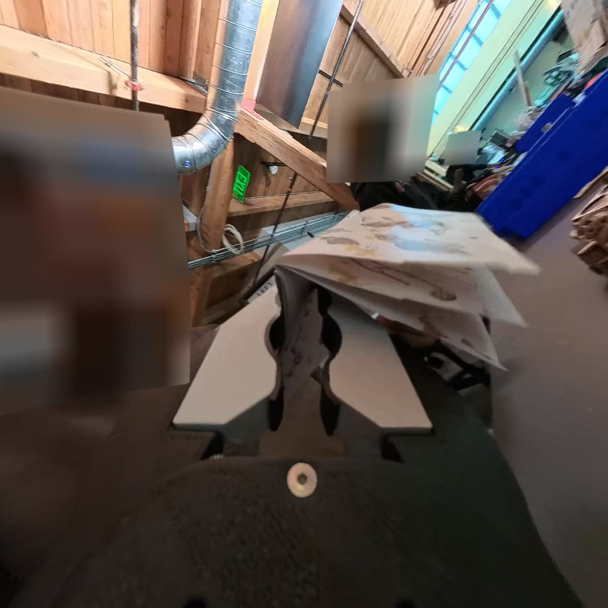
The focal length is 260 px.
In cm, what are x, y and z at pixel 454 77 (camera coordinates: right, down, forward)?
(291.8, -439.1, 494.3)

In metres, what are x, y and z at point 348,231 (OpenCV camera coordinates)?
(0.021, -0.034, 0.120)

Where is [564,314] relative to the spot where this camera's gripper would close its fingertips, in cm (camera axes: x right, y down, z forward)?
(25.4, 2.5, 9.5)

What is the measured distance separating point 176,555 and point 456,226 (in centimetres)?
15.3

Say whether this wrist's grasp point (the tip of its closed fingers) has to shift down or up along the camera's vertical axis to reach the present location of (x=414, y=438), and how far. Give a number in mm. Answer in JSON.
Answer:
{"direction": "down", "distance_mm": 47}

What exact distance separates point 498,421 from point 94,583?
0.277 meters

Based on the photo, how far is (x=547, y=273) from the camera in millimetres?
343

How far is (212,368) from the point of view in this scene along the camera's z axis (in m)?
0.079

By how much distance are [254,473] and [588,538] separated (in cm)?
17.5

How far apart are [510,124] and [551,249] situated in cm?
590.6

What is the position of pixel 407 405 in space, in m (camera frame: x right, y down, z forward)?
(0.028, 0.027, 0.068)

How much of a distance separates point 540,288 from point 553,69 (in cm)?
615.6

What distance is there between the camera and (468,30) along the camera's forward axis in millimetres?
4793

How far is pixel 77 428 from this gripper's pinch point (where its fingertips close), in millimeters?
285

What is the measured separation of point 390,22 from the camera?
3812 millimetres

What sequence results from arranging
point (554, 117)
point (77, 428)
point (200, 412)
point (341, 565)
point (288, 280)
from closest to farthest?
1. point (341, 565)
2. point (200, 412)
3. point (288, 280)
4. point (77, 428)
5. point (554, 117)

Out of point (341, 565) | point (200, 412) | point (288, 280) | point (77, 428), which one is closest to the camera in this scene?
point (341, 565)

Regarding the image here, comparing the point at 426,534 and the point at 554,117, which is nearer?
the point at 426,534

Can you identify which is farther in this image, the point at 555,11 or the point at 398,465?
the point at 555,11

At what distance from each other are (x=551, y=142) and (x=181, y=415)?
68.3cm

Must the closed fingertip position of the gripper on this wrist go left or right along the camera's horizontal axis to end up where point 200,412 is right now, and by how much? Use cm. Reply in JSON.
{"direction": "left", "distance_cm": 2.7}

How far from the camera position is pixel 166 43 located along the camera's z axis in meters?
2.098

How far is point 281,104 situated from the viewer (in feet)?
7.637

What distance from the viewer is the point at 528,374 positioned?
23.2 centimetres

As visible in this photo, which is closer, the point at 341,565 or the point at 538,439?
the point at 341,565

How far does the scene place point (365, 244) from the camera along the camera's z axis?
0.340 feet

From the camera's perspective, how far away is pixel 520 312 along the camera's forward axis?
12.74 inches
